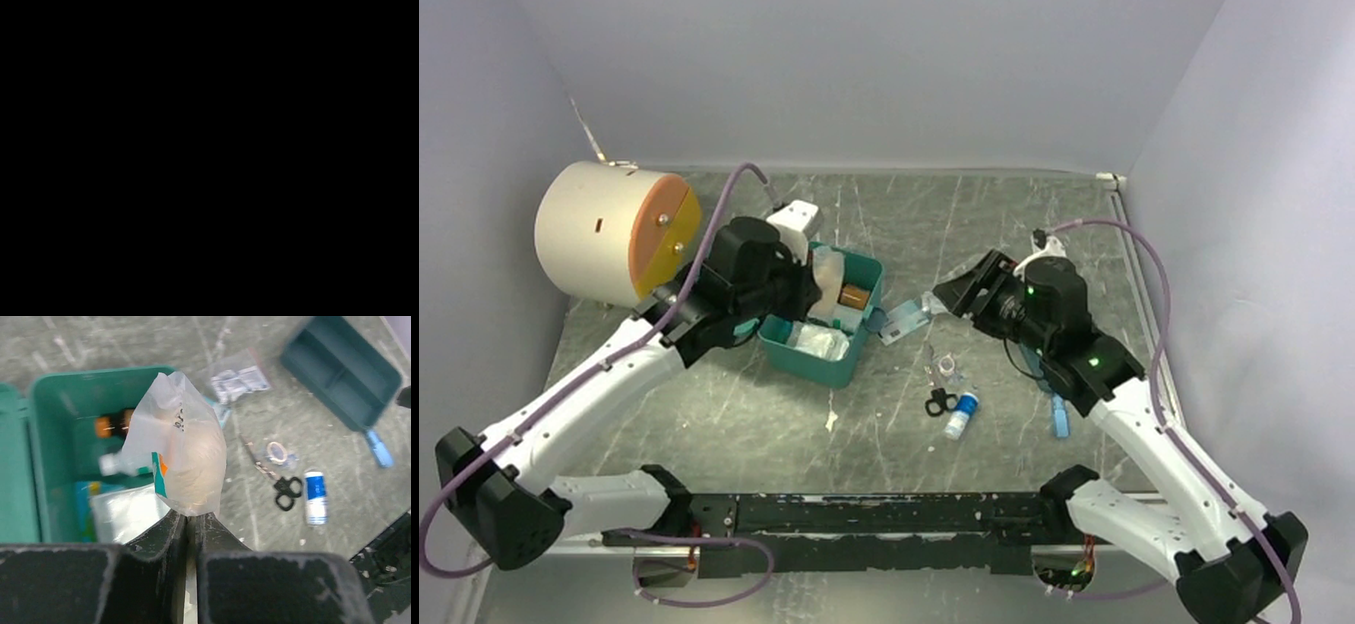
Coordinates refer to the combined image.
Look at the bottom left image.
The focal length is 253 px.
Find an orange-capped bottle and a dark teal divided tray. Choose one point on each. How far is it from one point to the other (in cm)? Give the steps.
Orange-capped bottle: at (108, 425), depth ≈ 33.7 cm
Dark teal divided tray: at (343, 370), depth ≈ 46.2 cm
Difference in the image plane ≈ 40.8 cm
Depth difference = 46.2 − 33.7 = 12.5 cm
Distance = √(difference in the image plane² + depth difference²) = √(40.8² + 12.5²) = 42.7 cm
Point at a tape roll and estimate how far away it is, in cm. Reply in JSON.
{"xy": [277, 452], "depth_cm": 40.7}
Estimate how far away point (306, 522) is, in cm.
41.8
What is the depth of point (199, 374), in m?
0.419
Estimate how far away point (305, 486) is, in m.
0.412
